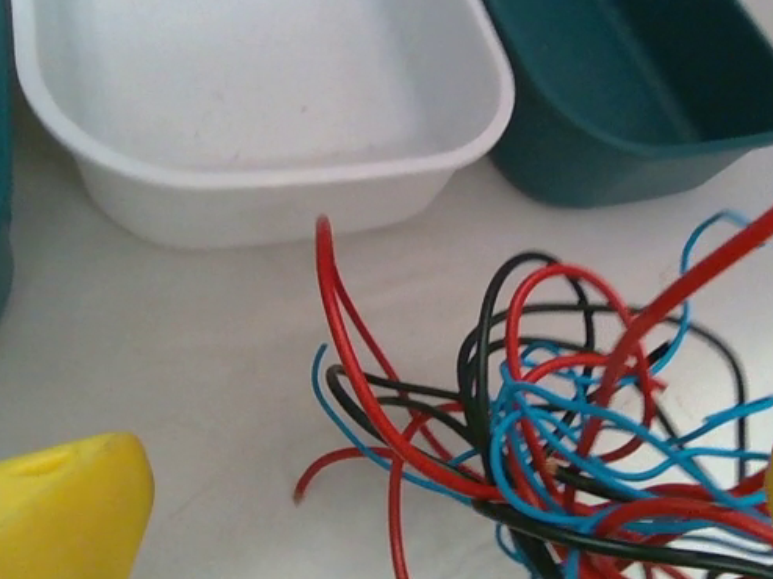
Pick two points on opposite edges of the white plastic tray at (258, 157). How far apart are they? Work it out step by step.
Real size ~ 16.2 cm
Edge pixels: (16, 54), (504, 54)
Size in the image = 504 - 16 = 488 px
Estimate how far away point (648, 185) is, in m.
0.288
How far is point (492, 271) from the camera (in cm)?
27.0
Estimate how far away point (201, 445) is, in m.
0.197
